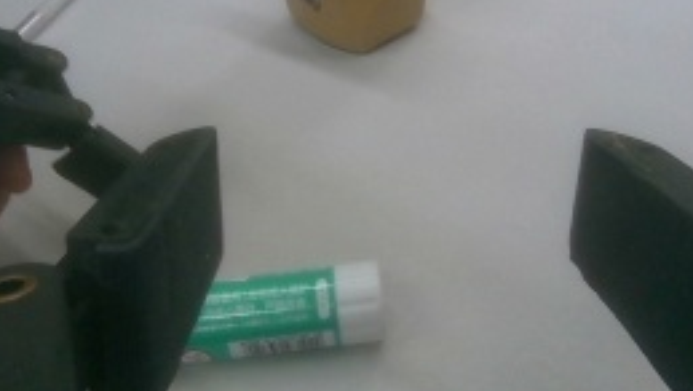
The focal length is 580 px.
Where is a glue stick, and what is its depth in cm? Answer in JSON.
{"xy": [276, 314], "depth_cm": 18.0}
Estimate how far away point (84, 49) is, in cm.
35.9
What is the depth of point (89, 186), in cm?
21.0
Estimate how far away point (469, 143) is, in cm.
26.5
